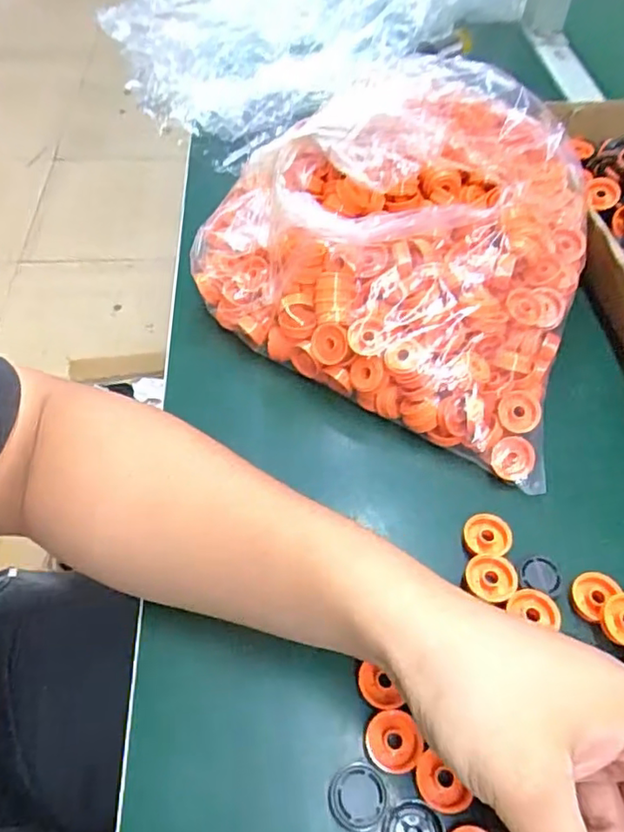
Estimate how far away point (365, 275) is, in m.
0.360
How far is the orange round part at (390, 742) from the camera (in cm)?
27.7
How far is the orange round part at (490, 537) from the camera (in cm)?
33.9
